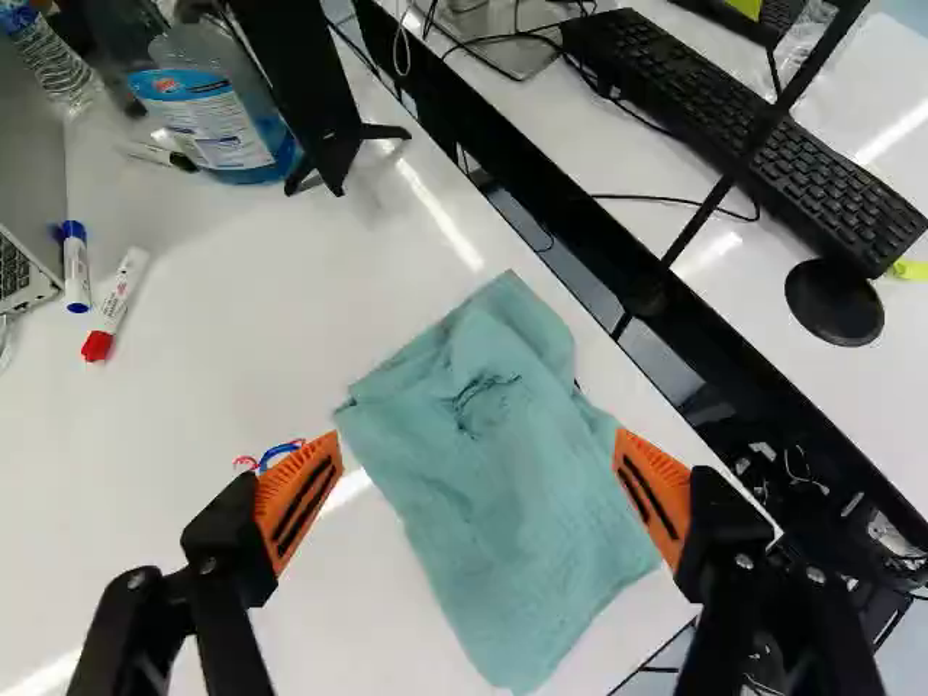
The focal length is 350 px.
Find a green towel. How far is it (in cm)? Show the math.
Location: (471, 428)
Endpoints: (426, 331), (590, 620)
Size in the image = √((590 - 426)² + (620 - 331)²) = 332 px
Real size ≈ 24.6 cm
Distance from the camera = focal length × real size / size in the image = 350 × 24.6 / 332 = 25.9 cm
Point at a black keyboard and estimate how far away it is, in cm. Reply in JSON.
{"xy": [809, 187], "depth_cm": 31.6}
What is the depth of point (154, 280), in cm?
35.0
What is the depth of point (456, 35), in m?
0.444
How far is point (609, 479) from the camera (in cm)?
25.5
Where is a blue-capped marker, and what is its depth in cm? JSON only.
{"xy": [81, 305], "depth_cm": 33.3}
